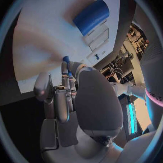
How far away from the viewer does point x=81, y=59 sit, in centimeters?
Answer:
I'd say 19.2 cm.
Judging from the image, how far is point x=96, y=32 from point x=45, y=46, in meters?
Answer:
The distance is about 0.117 m.
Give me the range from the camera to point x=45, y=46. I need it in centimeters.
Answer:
It's roughly 7.4 cm from the lens.
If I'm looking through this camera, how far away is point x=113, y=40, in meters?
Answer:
Around 0.171 m.
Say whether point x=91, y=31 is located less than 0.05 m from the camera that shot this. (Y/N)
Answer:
N
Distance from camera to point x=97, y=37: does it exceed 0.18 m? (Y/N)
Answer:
N
